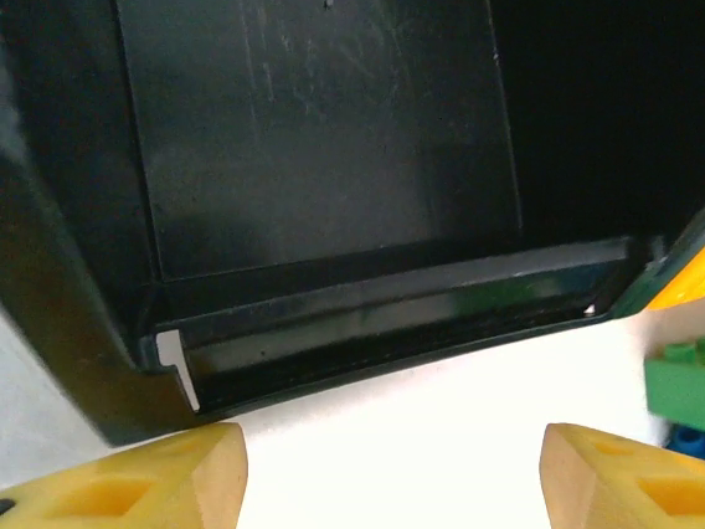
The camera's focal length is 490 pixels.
How should I move, left or right, to get my gripper in line with the black bin located at (324, 116)?
=> left
Compute the up-down displacement of the black bin located at (324, 116) from the gripper's pointing axis in the gripper frame. Report lengths in inches. Leave out the unit. Positive means up.
=> 2.1
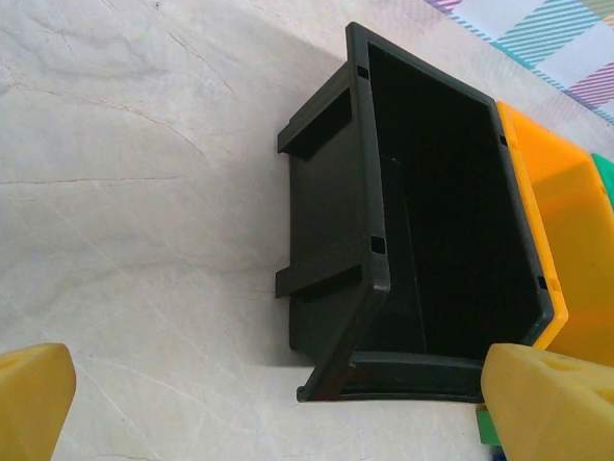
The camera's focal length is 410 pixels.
How should I move, left or right, to get my gripper in line with the black plastic bin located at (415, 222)?
=> right
